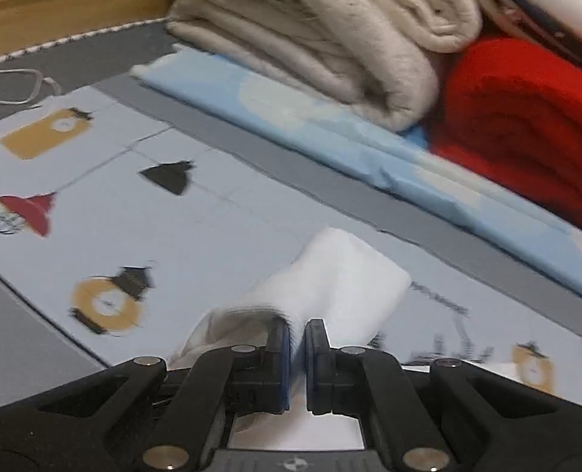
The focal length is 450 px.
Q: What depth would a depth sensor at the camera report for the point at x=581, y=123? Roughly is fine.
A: 59 cm.
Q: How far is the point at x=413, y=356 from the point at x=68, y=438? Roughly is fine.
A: 37 cm.
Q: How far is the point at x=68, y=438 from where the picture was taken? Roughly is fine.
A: 6 cm.
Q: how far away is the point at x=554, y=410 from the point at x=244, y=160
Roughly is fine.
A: 52 cm.
